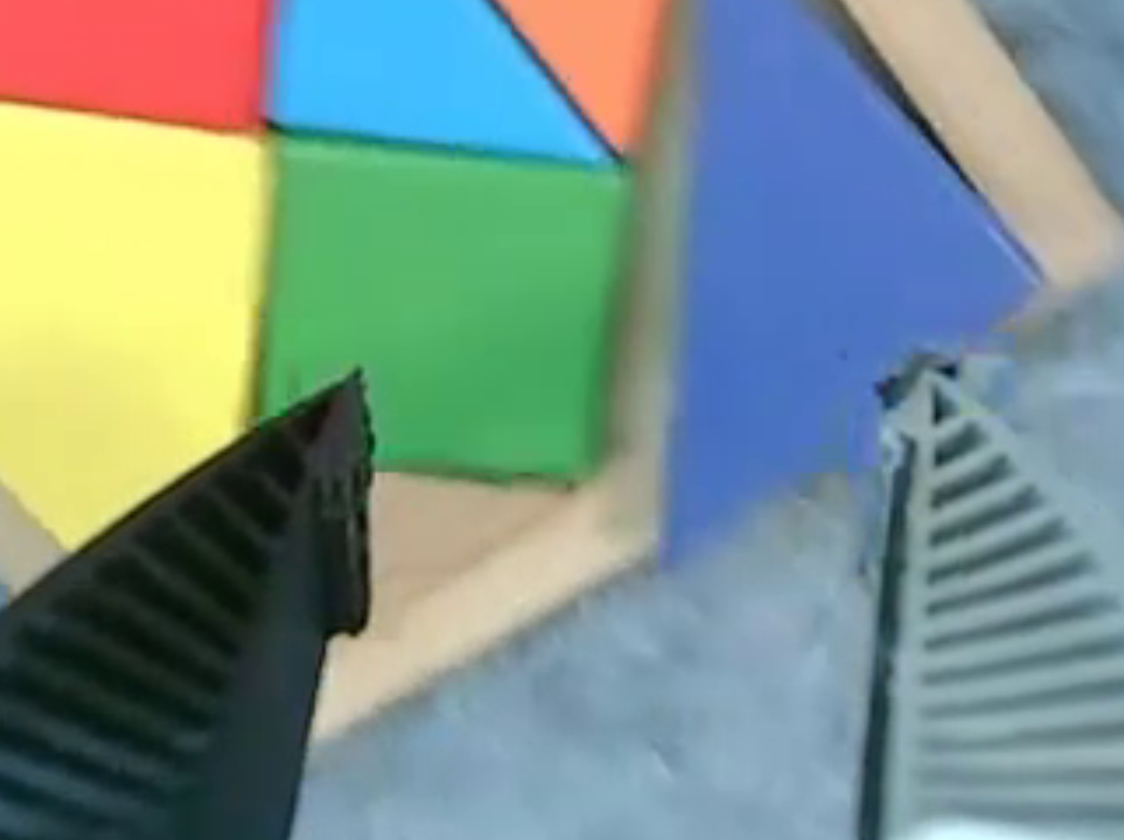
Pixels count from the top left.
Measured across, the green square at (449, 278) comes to 3 cm.
